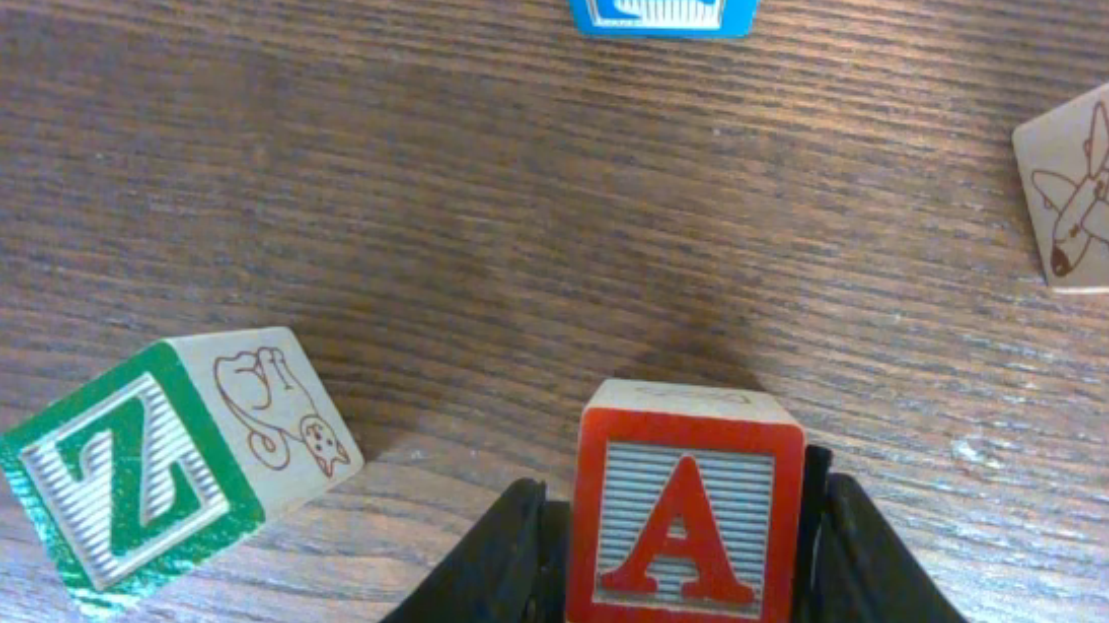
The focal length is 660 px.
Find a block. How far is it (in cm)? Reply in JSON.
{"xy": [197, 441], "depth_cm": 9.2}
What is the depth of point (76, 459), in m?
0.093
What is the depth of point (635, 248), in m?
0.122
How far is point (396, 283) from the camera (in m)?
0.124
